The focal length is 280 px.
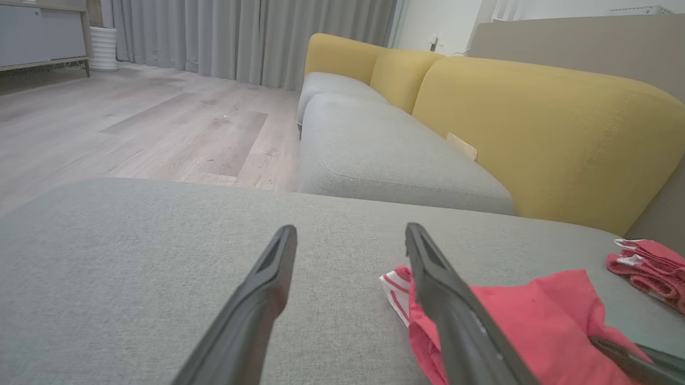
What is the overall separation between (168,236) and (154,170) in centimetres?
107.0

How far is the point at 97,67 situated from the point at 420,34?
2919 mm

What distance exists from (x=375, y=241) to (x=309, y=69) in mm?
2763

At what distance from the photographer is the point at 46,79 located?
2050 mm

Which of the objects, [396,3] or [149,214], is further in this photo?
[396,3]

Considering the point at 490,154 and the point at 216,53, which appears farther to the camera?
the point at 216,53

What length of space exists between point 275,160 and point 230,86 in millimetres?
1990

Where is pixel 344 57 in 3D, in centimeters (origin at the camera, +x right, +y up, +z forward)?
(1.7, 126.6, 269.6)

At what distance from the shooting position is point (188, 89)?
2.589m

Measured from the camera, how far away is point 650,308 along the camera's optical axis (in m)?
0.324

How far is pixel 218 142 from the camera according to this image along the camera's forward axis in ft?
5.175

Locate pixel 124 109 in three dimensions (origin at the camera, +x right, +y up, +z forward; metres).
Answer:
(-1.367, 0.523, 1.774)

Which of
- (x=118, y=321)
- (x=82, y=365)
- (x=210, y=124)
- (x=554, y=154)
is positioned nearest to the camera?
(x=82, y=365)

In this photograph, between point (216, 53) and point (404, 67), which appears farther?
point (216, 53)

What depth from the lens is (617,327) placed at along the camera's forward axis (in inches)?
10.95

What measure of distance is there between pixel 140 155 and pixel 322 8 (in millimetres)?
2870

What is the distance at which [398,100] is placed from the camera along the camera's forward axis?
1.855 m

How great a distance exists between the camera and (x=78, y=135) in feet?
4.331

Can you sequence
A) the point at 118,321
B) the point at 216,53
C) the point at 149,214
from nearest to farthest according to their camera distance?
1. the point at 118,321
2. the point at 149,214
3. the point at 216,53

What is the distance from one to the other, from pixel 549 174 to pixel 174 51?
152.52 inches

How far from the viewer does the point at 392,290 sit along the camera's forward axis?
25.1 centimetres

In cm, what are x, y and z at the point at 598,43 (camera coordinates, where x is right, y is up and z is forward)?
(86.8, 51.0, 91.8)

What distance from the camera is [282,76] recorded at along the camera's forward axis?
11.648 feet
